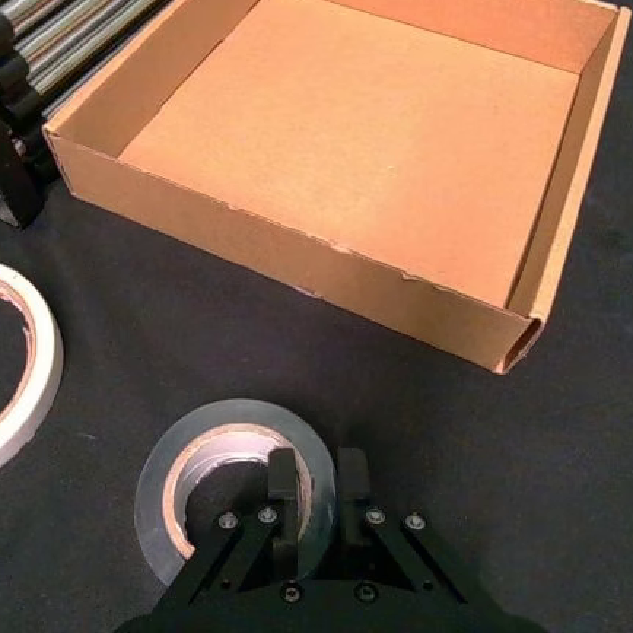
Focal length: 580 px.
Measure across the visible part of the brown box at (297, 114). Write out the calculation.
Real size ≈ 20.1 cm
Edges: (112, 60), (582, 197)
Apparent size = √((582 - 112)² + (197 - 60)²) = 490 px
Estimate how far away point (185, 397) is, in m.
0.205
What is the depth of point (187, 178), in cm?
26.3
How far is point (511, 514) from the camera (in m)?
0.185
